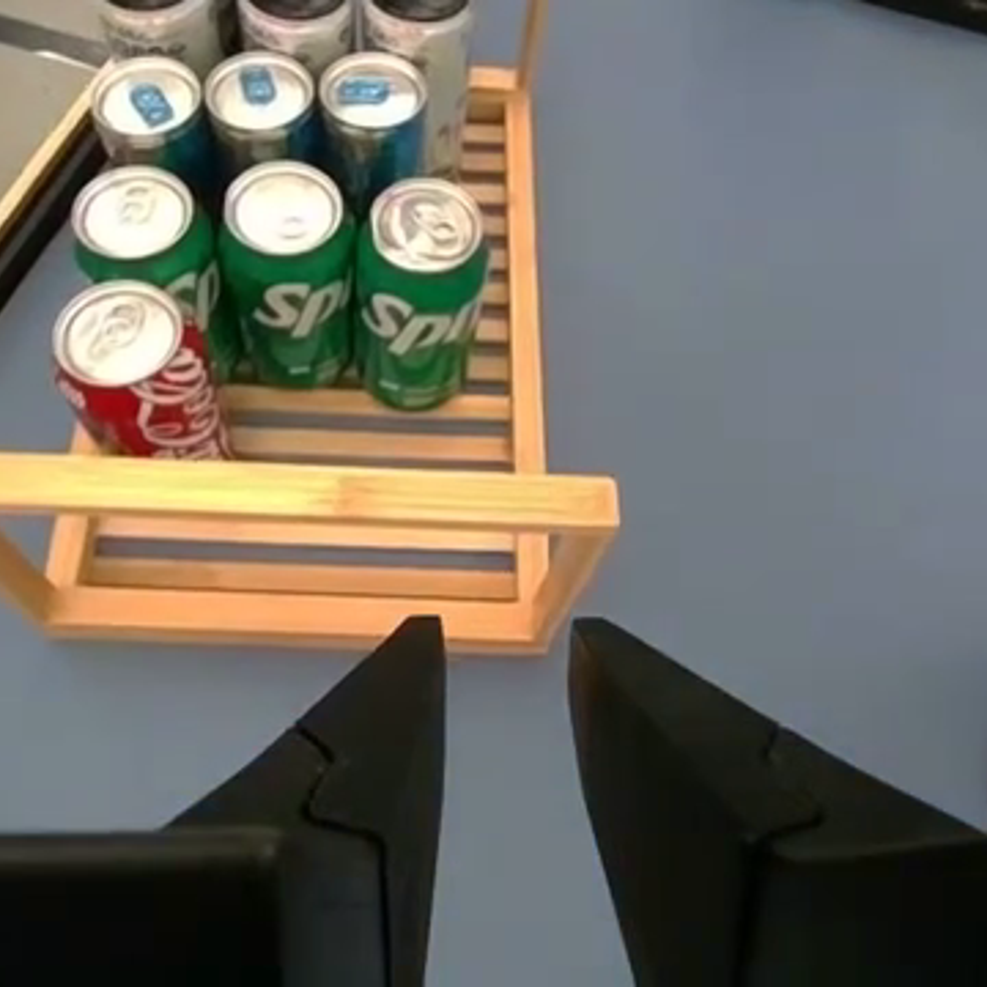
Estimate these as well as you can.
Question: If a crop box centered on the red Coca-Cola can at [132, 368] were slid until it was centered on the green can at [426, 250], would it slide right or left?
Answer: Right.

Question: To push the red Coca-Cola can at [132, 368] toward the green can at [426, 250], should I put my hand on the left or right side of the red Coca-Cola can at [132, 368], as seen from the camera?
Answer: Left.

